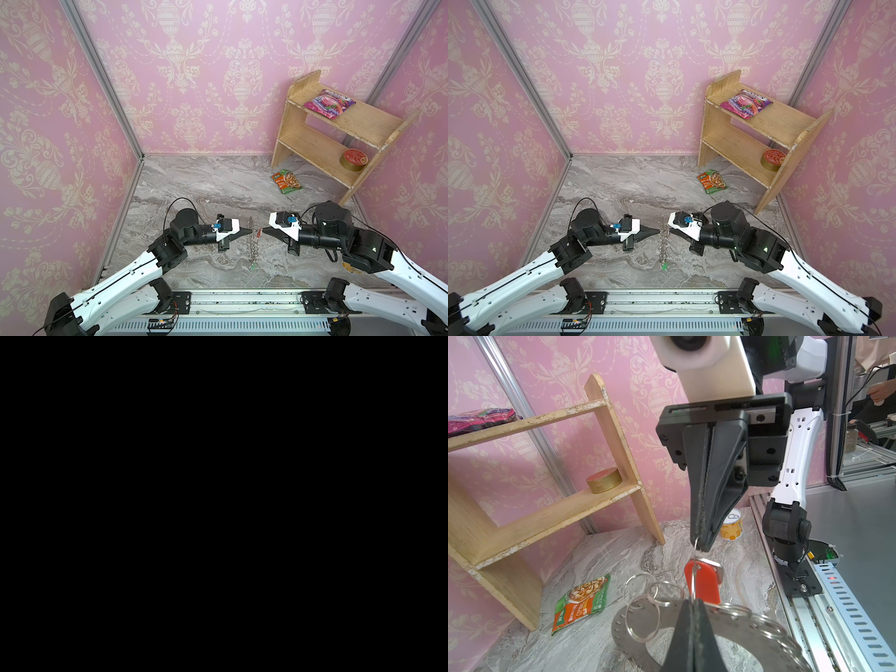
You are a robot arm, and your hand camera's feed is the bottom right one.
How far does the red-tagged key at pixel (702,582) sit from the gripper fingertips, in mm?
30mm
